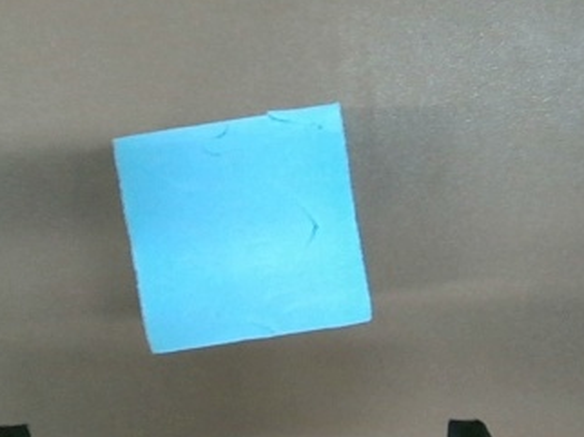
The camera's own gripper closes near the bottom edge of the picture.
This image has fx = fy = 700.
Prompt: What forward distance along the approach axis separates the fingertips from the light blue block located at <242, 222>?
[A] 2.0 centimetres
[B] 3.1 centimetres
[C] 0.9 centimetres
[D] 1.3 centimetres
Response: [B]

